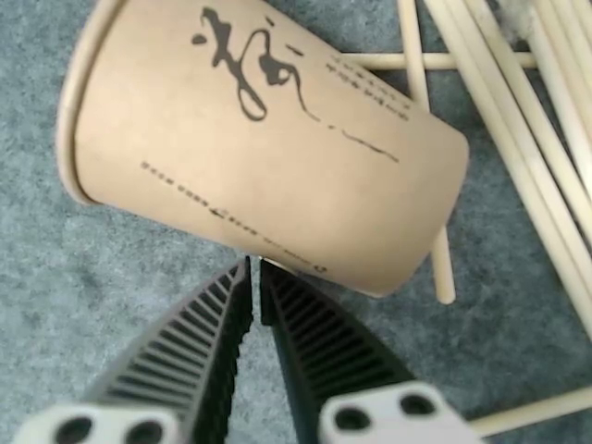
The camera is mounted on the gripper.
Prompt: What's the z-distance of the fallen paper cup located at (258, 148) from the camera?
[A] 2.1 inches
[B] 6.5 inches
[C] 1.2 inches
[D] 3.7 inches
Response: D

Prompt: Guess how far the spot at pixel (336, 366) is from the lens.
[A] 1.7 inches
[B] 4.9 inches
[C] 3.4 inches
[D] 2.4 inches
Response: C

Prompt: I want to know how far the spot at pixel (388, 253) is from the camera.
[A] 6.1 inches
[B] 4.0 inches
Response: B

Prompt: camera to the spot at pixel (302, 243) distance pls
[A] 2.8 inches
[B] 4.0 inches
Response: B

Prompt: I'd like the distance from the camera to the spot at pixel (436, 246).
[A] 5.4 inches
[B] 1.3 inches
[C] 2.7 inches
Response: A

